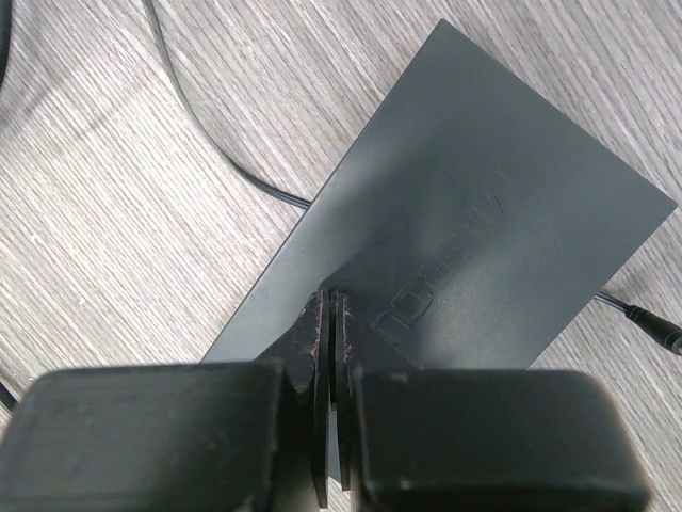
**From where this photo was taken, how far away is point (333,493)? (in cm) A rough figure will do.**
10

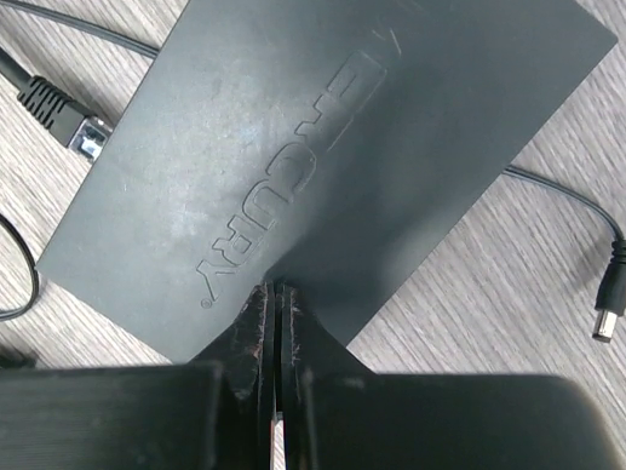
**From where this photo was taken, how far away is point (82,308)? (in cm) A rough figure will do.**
18

